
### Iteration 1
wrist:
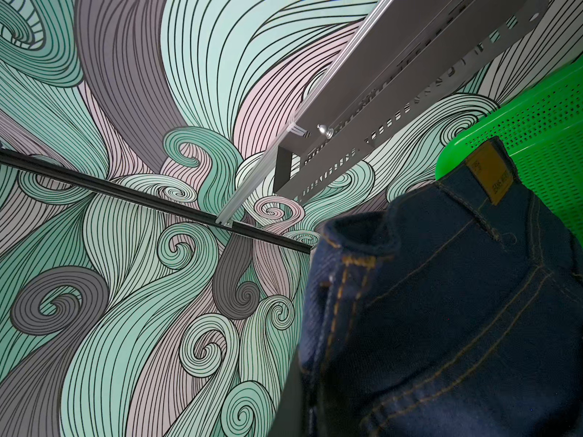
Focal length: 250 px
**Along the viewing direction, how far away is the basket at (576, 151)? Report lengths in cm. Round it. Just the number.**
37

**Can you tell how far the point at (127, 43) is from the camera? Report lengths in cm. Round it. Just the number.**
41

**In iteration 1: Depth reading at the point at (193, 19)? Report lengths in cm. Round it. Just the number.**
37

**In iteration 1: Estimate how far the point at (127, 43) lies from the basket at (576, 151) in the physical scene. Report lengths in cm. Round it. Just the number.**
76


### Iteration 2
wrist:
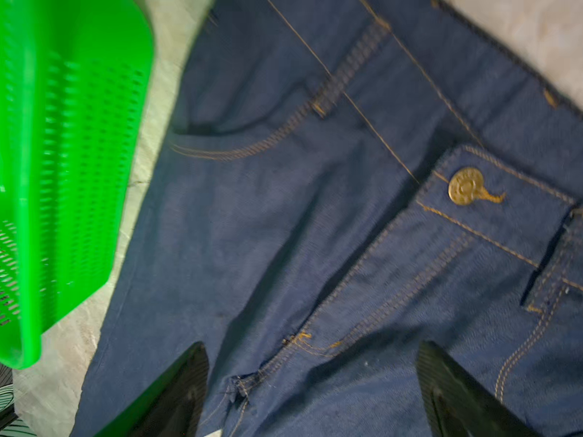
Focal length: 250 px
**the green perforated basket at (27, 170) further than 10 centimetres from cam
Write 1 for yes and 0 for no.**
1

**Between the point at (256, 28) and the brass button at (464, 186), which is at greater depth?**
point at (256, 28)

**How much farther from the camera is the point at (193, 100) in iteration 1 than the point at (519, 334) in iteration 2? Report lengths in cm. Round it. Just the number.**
34

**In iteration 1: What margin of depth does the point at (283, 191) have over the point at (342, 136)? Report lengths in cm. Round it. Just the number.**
12


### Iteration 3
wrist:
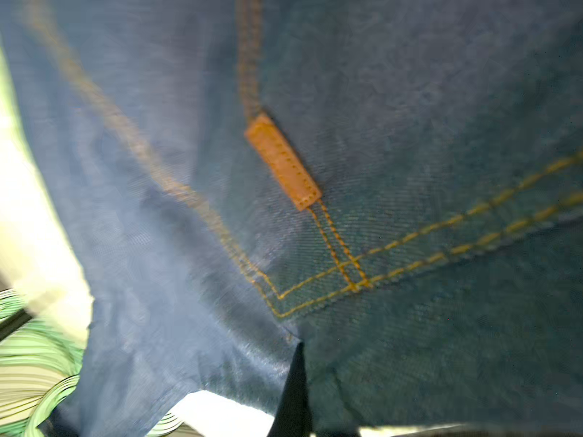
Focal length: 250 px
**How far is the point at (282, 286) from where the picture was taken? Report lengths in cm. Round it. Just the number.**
11

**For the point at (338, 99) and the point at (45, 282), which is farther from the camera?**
point at (45, 282)

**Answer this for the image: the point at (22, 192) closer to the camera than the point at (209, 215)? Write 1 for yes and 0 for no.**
0

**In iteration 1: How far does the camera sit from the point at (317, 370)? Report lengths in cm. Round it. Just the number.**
7


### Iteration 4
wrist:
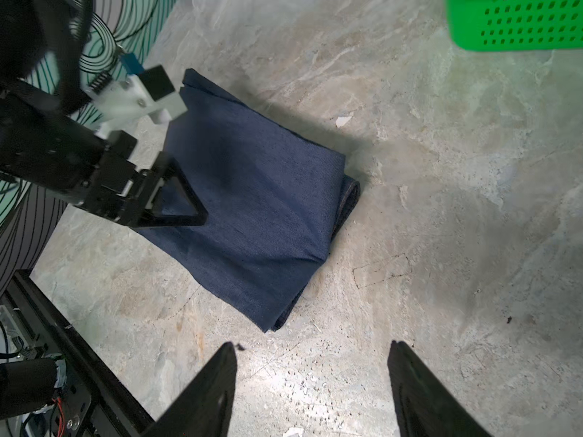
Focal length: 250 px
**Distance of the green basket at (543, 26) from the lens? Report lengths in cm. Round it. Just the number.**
19

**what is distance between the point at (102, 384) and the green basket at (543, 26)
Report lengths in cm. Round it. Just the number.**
62

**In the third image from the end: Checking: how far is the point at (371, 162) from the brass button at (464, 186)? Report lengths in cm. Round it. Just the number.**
6


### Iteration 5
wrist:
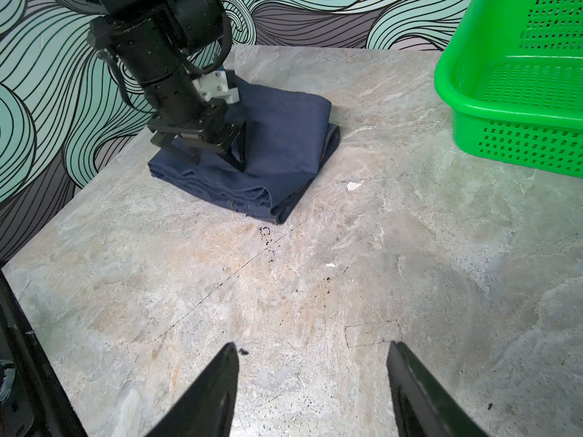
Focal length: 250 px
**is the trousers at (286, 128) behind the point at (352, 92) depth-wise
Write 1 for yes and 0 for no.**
0

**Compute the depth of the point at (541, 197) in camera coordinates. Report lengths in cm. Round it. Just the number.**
25

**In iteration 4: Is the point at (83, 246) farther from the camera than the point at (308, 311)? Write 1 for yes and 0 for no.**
1

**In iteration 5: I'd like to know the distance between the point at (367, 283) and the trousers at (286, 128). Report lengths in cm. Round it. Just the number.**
24

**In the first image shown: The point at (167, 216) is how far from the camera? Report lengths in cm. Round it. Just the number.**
86

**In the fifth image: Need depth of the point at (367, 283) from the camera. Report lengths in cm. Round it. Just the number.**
27

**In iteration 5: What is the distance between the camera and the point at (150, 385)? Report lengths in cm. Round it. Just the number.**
30

